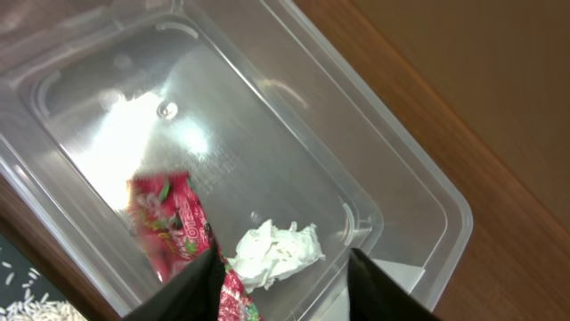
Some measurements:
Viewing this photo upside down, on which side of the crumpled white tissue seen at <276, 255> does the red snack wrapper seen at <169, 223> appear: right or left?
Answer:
right
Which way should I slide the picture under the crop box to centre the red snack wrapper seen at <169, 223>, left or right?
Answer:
right
